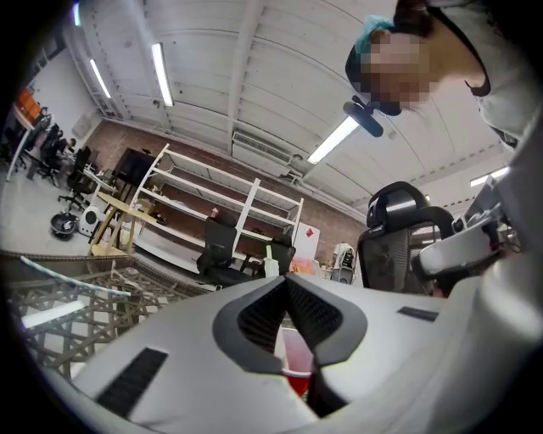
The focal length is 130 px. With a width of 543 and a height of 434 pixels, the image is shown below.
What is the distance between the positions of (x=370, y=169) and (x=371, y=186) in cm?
62.2

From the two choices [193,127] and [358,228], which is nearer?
[193,127]

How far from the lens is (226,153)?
8.283 feet

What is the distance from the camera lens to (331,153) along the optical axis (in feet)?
5.838

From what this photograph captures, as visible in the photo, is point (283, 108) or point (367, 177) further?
point (367, 177)

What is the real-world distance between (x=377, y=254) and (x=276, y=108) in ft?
7.089

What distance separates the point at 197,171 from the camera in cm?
215.4

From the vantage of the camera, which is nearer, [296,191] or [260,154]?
[260,154]

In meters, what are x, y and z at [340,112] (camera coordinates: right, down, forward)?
(0.896, -1.426, 1.365)

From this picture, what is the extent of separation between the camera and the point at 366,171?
7.205 ft

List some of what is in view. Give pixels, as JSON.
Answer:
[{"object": "cup", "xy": [294, 364]}]

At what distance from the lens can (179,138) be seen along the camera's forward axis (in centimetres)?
221.7

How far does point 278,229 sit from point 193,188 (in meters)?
1.719

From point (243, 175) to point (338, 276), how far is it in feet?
8.770

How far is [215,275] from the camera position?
1001 mm

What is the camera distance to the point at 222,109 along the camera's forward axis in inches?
67.91

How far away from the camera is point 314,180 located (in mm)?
2990

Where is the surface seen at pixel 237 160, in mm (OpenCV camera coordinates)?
(-807, -1173, 2551)
